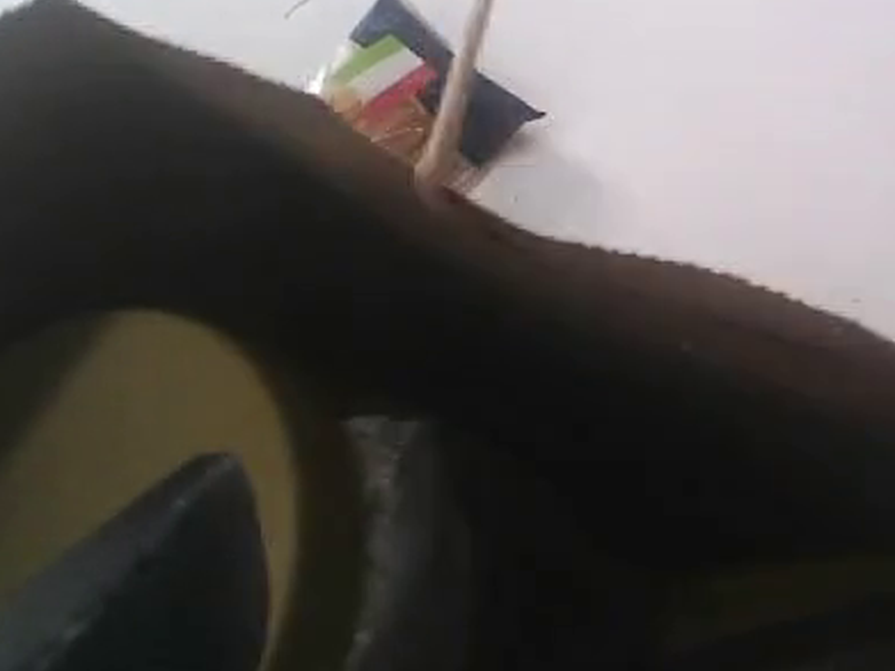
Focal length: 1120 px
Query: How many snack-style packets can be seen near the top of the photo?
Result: Just one
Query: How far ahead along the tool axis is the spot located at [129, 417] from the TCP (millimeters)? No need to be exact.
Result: around 60 millimetres
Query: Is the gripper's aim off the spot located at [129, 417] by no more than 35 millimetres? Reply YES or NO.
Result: NO
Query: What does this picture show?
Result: A blurry close-up of a large dark brown object with a curved yellowish area at the lower left, and a colourful packet and a thin pale stick against a whitish surface at the top.
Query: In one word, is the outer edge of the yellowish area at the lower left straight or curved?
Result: Curved
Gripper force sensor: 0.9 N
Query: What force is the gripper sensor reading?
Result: 0.9 N
